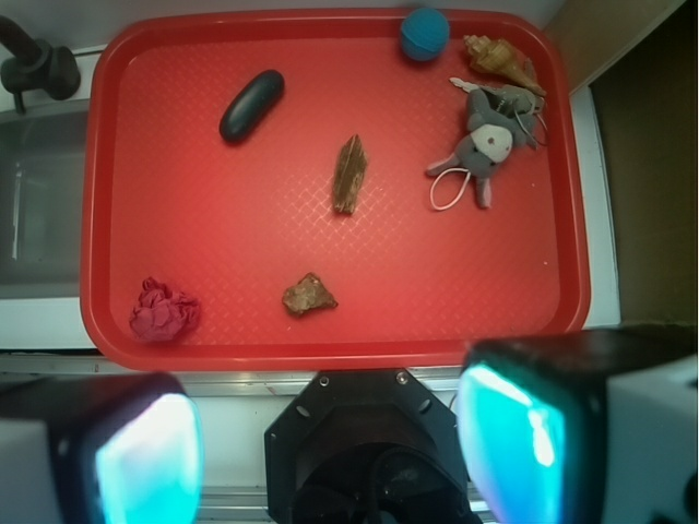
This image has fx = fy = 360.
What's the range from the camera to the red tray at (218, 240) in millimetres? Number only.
295
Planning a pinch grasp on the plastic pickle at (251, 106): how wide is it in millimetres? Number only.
26
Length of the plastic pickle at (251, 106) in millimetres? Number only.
73
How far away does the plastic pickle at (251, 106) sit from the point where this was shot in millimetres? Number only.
287
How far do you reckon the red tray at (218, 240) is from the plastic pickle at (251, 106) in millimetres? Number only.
112
